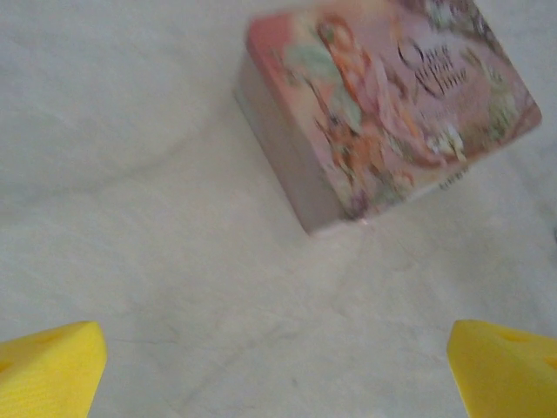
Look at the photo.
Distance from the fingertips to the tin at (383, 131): 22 centimetres.
